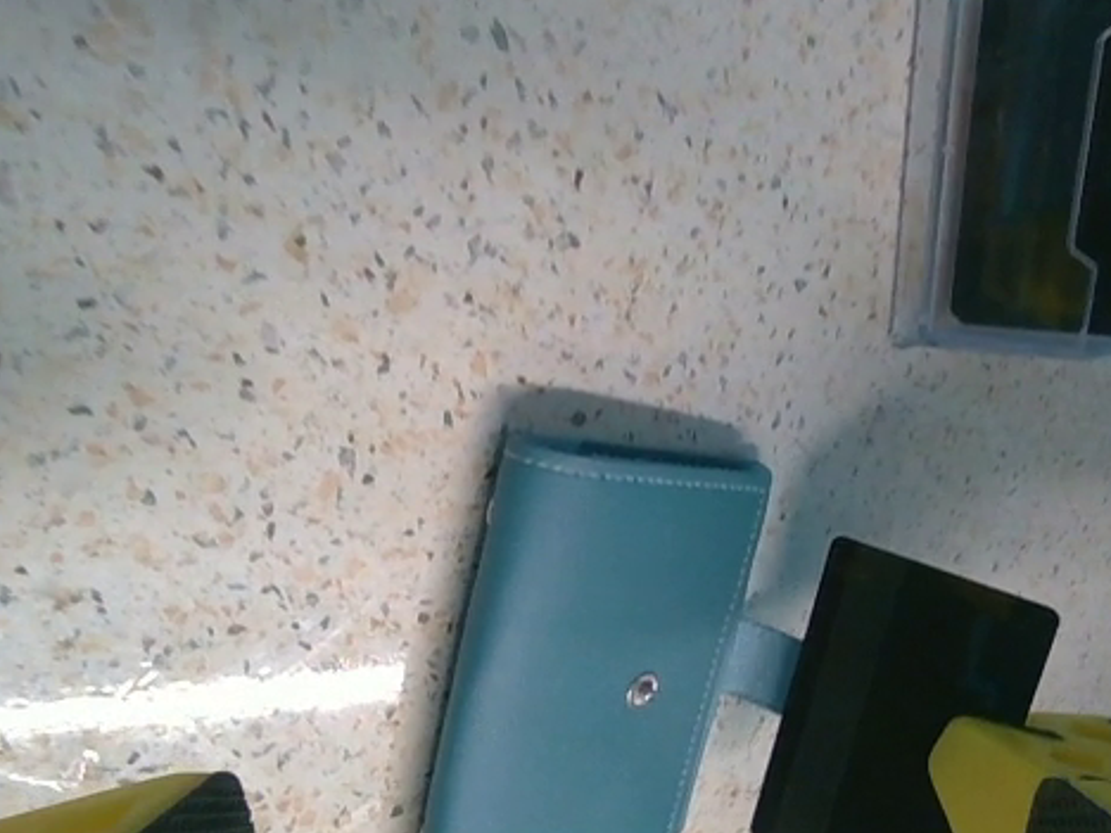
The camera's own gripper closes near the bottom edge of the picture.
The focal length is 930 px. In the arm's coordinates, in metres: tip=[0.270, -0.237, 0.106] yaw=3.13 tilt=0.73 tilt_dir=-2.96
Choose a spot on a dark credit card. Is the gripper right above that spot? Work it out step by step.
Dark credit card: pixel (898, 725)
Spot straight below the gripper: (282, 541)
Gap right in the picture ≈ 0.120 m
Gap up in the picture ≈ -0.065 m
Picture right, in the arm's axes = (cos(yaw), sin(yaw)) = (cos(3.13), sin(3.13)) = (-1.000, 0.012)
Picture up, in the arm's axes = (-sin(yaw), cos(yaw)) = (-0.012, -1.000)
Move = gap right * picture right + gap up * picture up = 0.120 * (-1.000, 0.012) + (-0.065) * (-0.012, -1.000) = (-0.119, 0.066) m
New position = tip + move = (0.270, -0.237) + (-0.119, 0.066) = (0.151, -0.171) m
Length of the move = sqrt((-0.119)^2 + 0.066^2) = 0.136 m
Lined up (within 0.02 m)? 0.136 >= 0.02, so no
